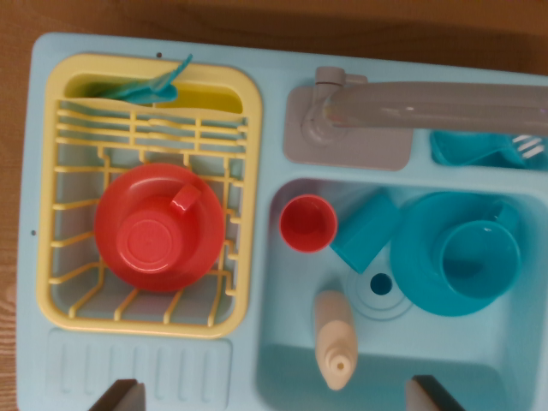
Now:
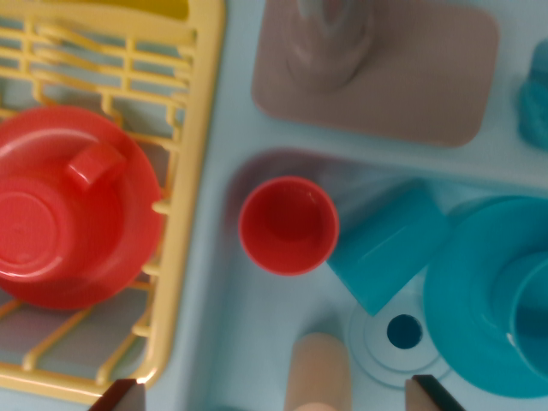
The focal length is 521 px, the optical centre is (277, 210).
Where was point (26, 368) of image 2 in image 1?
[165, 323]
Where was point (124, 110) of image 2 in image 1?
[192, 161]
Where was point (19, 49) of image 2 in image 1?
[128, 130]
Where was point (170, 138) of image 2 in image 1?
[223, 176]
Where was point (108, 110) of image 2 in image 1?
[187, 163]
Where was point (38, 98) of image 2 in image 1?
[142, 160]
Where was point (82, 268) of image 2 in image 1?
[181, 262]
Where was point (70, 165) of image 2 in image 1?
[173, 200]
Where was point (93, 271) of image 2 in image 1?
[185, 264]
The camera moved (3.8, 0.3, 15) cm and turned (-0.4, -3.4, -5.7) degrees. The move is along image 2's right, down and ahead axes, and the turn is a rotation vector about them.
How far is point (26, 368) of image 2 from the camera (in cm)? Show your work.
In image 1: (165, 323)
Lens distortion: small
Without the rotation = (165, 323) rotated by (0.4, 3.4, 5.7) degrees = (187, 308)
Disparity in x = 187 - 26 = 161 px
Pixels from centre = 187 - 277 = -90 px
Depth = (focal length · move right - pixels from centre · move ahead) / disparity = (521 · 3.8 - (-90) · 15) / 161 = (1979.8 - (-1350)) / 161 = 3329.8 / 161 = 20.7 cm
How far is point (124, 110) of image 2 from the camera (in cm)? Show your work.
In image 1: (192, 161)
Lens distortion: small
Without the rotation = (192, 161) rotated by (0.4, 3.4, 5.7) degrees = (229, 151)
Disparity in x = 229 - 124 = 105 px
Pixels from centre = 229 - 277 = -48 px
Depth = (focal length · move right - pixels from centre · move ahead) / disparity = (521 · 3.8 - (-48) · 15) / 105 = (1979.8 - (-720)) / 105 = 2699.8 / 105 = 25.7 cm
